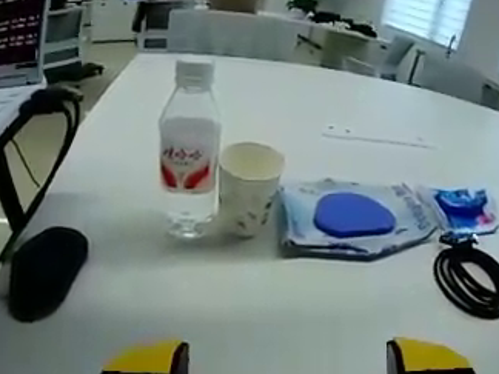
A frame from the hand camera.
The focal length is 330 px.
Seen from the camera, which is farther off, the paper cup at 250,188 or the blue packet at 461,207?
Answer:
blue packet
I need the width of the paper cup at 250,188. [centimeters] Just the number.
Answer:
5.3
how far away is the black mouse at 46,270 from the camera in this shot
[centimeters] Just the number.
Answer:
21.9
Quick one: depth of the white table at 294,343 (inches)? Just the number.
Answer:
9.7
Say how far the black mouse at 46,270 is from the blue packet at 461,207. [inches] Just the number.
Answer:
20.4
